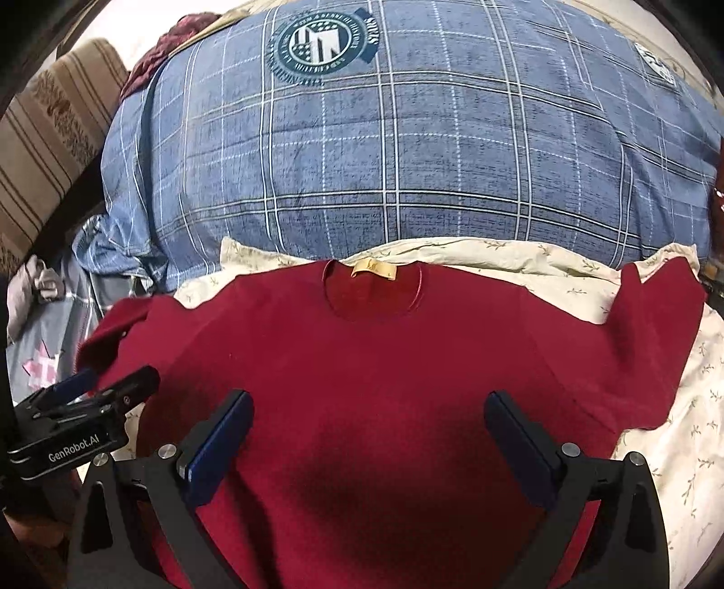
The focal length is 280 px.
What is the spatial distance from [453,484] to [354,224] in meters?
0.282

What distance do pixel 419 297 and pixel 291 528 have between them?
0.208 metres

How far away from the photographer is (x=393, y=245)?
1.039ft

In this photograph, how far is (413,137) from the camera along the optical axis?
26.8cm

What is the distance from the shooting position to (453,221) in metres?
0.295

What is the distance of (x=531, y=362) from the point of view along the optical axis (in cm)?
16.7

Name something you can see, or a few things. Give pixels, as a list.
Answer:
- floral sheet (679, 431)

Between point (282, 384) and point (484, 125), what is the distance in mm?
330

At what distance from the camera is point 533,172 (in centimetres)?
25.1

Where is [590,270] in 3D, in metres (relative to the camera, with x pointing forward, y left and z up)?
(0.261, -0.275, 0.050)

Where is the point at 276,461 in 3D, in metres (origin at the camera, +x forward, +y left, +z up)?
(0.147, 0.056, -0.092)

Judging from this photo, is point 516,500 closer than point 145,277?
Yes

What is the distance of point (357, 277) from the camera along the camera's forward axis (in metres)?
0.287

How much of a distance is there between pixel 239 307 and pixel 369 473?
7.27 inches

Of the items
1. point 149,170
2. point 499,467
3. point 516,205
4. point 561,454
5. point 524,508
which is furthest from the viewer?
point 149,170

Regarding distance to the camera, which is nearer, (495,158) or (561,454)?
(561,454)

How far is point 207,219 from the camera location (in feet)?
1.114

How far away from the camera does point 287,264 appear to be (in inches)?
13.45
